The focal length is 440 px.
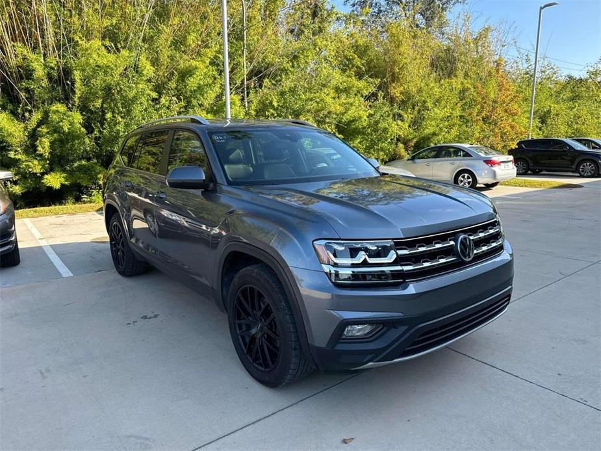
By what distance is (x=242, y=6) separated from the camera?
11656 millimetres

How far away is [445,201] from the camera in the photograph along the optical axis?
2.92 m

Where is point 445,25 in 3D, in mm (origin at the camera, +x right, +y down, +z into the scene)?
(6967, -9607, 21266)

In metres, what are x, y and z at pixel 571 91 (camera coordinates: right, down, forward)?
(18.72, -9.27, 30.56)

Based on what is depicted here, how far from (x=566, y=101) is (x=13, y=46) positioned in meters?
31.0

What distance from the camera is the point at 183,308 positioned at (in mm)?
4215

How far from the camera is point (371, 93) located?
16656 mm

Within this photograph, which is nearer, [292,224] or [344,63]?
[292,224]

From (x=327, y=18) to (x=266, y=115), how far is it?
13.6ft

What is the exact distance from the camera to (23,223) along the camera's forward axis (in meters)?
8.43

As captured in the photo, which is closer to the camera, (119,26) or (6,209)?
(6,209)

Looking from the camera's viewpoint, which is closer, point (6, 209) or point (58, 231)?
point (6, 209)

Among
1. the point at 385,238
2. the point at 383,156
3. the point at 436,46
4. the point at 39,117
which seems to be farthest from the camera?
the point at 436,46

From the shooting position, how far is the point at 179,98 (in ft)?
35.5

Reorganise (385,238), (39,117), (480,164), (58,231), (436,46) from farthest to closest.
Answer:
(436,46), (480,164), (39,117), (58,231), (385,238)

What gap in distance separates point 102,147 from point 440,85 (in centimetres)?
1296

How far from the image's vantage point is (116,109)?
9.88m

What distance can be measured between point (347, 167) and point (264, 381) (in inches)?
77.7

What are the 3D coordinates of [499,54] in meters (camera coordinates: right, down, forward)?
(9.41, -8.07, 20.86)

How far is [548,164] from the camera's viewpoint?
18.3 metres

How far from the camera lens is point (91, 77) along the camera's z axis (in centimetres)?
951

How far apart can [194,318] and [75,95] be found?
26.4 ft

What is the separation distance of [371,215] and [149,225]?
2488 millimetres
